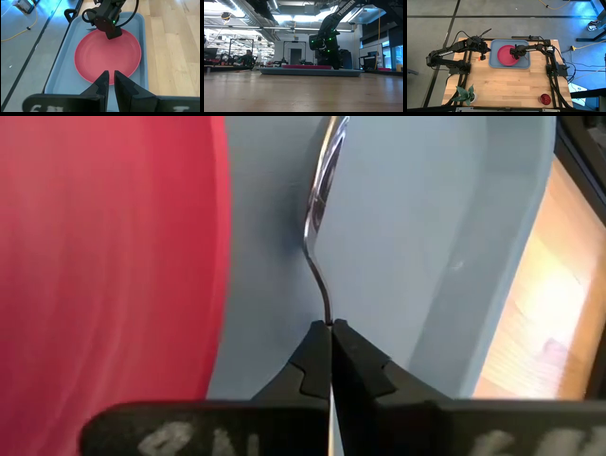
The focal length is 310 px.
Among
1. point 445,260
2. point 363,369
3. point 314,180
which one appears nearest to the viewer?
point 363,369

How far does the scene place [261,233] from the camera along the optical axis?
0.11 m

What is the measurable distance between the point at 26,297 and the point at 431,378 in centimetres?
16.6

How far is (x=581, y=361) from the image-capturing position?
22.7 cm

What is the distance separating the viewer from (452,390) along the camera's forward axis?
0.530 ft

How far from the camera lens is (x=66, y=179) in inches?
3.21

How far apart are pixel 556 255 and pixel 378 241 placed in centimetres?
14.6

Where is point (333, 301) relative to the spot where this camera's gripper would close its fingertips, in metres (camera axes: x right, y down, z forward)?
(0.003, -0.012, 0.020)

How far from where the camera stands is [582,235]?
0.21 metres

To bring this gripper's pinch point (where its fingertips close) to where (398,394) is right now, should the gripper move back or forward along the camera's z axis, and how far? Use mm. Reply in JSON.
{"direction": "back", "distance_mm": 49}

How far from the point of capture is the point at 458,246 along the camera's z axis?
6.30 inches

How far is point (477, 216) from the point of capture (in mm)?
164

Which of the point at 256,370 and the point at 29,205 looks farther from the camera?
the point at 256,370

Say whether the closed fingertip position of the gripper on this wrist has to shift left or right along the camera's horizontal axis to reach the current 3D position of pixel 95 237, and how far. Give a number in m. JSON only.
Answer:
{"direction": "left", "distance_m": 0.068}

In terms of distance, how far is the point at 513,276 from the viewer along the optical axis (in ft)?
0.58

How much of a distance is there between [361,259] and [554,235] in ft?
0.50

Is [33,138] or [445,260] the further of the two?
[445,260]

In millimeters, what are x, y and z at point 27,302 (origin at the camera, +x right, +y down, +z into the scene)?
(-73, 4, 82)

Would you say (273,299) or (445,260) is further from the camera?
(445,260)

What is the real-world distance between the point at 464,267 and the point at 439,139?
0.218ft

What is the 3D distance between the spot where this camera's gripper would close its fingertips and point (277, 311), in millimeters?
23

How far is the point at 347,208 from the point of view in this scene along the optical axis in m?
0.13

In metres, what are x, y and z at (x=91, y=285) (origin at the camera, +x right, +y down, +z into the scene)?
(-0.059, 0.000, 0.085)

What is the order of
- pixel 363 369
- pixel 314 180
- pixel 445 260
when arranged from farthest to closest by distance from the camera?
1. pixel 445 260
2. pixel 314 180
3. pixel 363 369

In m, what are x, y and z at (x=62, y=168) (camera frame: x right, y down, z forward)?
(-0.063, -0.032, 0.081)

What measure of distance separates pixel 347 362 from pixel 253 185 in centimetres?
7.1

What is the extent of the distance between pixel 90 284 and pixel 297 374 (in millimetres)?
64
